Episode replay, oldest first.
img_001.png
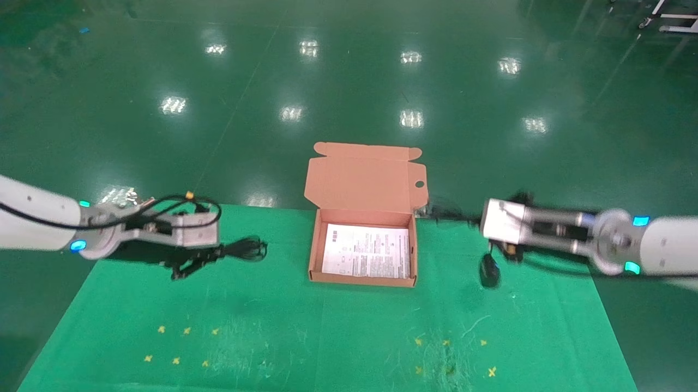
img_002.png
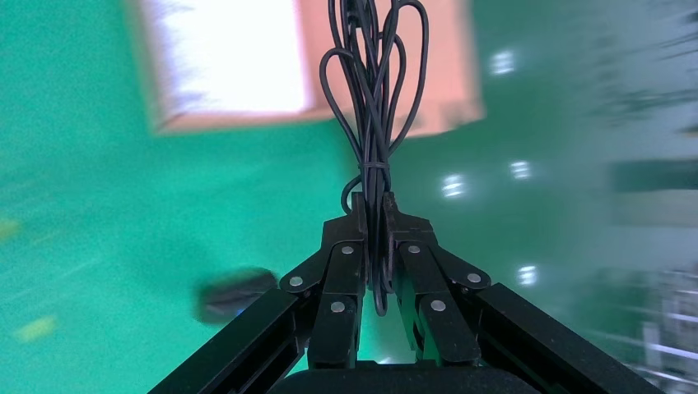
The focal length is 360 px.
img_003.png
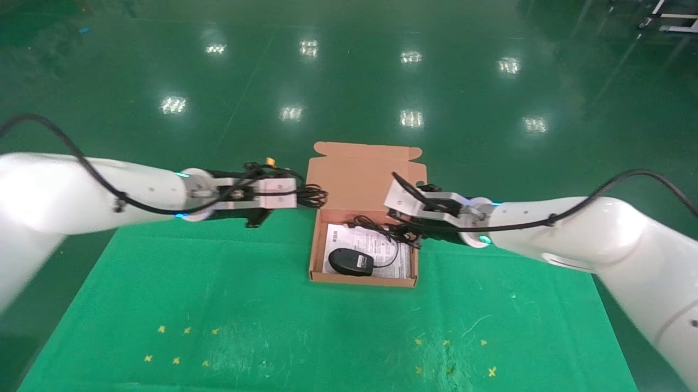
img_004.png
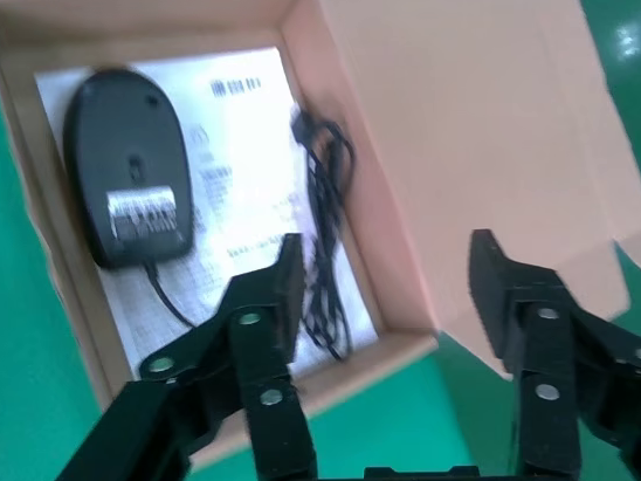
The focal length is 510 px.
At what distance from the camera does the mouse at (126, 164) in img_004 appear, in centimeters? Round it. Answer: 27
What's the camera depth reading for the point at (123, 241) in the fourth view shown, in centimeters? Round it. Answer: 27
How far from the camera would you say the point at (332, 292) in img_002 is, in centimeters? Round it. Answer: 10
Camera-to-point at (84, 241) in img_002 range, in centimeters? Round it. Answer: 29
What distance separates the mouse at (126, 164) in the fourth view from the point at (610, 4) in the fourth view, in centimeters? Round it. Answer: 50
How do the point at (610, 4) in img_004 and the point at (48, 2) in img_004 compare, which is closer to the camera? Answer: point at (48, 2) in img_004
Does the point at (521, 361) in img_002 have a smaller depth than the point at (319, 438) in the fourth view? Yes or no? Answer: yes
